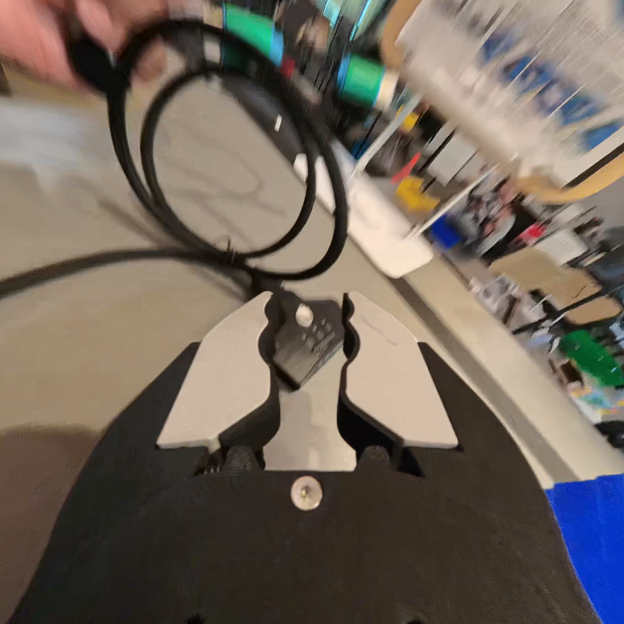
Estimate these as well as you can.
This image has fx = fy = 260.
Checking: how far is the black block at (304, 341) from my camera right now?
184 mm
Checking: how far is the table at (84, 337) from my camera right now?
140 mm
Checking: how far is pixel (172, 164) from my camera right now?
248 mm
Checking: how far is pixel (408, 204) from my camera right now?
1828 mm
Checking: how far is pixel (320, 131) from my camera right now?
105 mm
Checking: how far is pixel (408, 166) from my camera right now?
3071 mm
